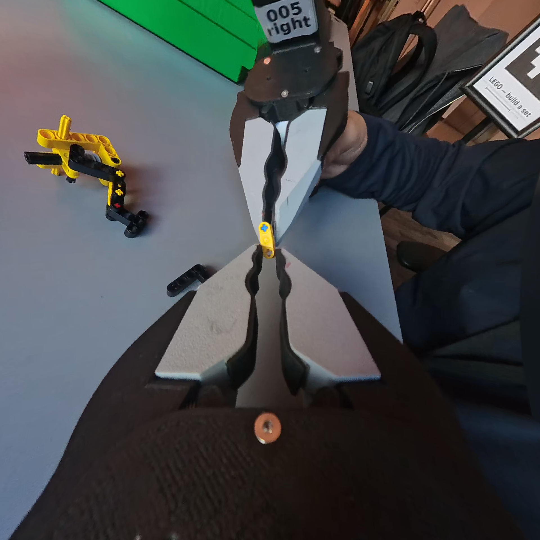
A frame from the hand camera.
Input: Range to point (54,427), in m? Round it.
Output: 0.11 m
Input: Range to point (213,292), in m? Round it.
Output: 0.09 m
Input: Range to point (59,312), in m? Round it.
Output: 0.13 m
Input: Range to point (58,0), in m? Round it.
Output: 0.28 m
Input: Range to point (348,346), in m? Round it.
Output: 0.07 m
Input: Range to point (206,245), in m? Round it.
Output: 0.19 m
